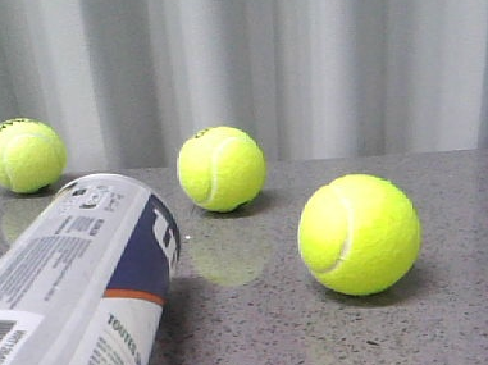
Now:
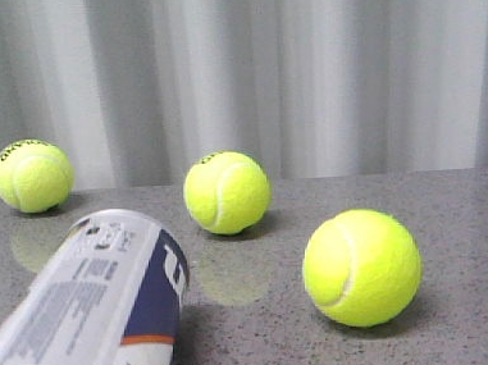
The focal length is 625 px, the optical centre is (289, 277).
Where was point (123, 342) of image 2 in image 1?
[106, 294]
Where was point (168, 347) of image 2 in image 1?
[156, 307]
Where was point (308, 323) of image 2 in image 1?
[303, 293]
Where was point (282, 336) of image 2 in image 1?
[277, 305]
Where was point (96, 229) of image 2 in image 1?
[82, 191]
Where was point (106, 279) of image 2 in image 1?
[91, 235]
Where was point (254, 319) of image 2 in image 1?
[248, 290]
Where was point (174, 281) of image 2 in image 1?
[164, 244]
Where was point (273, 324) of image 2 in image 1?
[268, 294]
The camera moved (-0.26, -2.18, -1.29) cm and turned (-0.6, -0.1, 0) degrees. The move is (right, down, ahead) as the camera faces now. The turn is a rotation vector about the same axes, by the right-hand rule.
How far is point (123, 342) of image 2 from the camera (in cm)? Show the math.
Same point in image 1: (106, 294)
Lens distortion: small
Without the rotation = (106, 294) rotated by (0.6, 0.1, 0) degrees = (107, 287)
Shift in y = 287 - 342 = -55 px
Pixels from centre = 287 - 277 = 10 px
Depth = (focal length * move down - pixels from centre * move ahead) / shift = (625 * (-2.18) - 10 * (-1.29)) / (-55) = (-1362.5 - (-12.9)) / (-55) = -1349.6 / (-55) = 24.5 cm
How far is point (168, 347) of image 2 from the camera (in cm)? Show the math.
Same point in image 1: (156, 307)
Lens distortion: small
Without the rotation = (156, 307) rotated by (0.6, 0.1, 0) degrees = (157, 300)
Shift in y = 300 - 347 = -47 px
Pixels from centre = 300 - 277 = 23 px
Depth = (focal length * move down - pixels from centre * move ahead) / shift = (625 * (-2.18) - 23 * (-1.29)) / (-47) = (-1362.5 - (-29.67)) / (-47) = -1332.83 / (-47) = 28.4 cm
